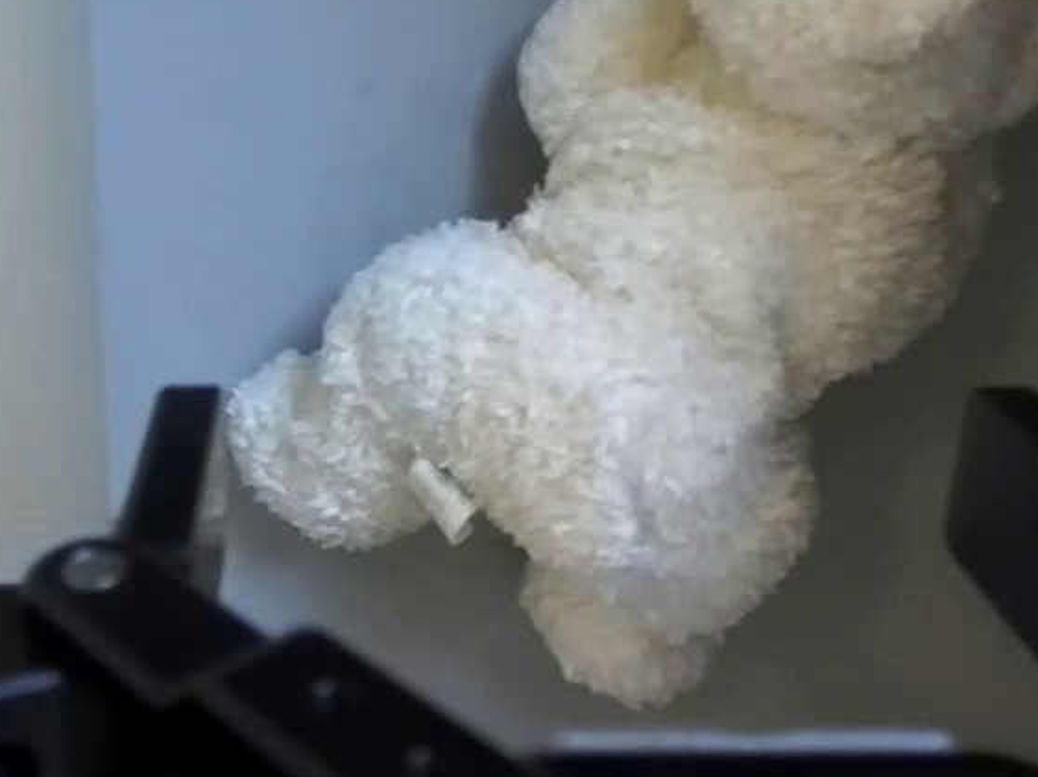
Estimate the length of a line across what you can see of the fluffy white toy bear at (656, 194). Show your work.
Physical span ≈ 9.0 cm
Endpoints: (519, 84), (868, 366)
Span in pixels = √((868 - 519)² + (366 - 84)²) = 449 px
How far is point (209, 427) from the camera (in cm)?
14.2
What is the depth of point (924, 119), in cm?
23.6
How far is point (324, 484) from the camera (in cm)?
29.5
